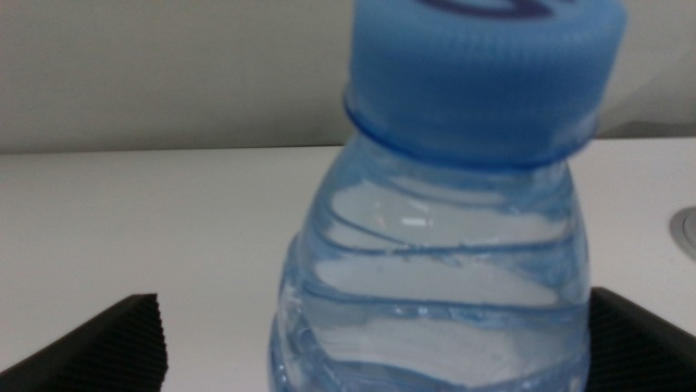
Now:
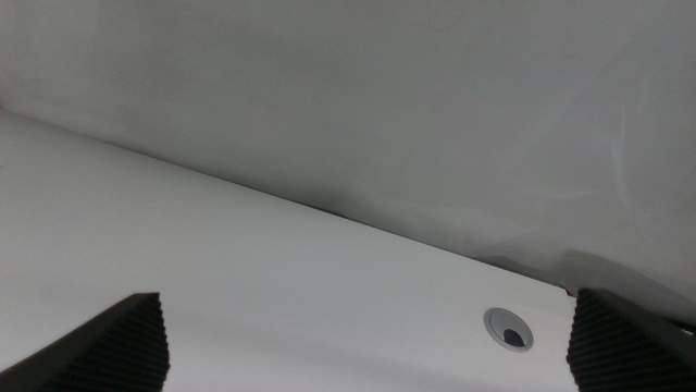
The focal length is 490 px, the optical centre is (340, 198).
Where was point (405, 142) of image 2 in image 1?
out of view
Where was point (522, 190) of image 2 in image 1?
out of view
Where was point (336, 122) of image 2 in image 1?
out of view
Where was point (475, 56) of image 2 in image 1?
out of view
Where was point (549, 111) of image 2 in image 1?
out of view
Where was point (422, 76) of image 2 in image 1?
out of view
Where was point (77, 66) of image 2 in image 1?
out of view
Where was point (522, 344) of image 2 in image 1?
out of view
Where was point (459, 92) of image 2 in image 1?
out of view
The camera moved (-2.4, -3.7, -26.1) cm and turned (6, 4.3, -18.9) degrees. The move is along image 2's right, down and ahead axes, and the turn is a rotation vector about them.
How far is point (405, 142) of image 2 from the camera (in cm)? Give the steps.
Match in image 1: out of view, so can't triangulate
Depth by eye ≈ 56.3 cm
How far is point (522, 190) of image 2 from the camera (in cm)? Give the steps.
Match in image 1: out of view, so can't triangulate
Depth by eye ≈ 60.6 cm
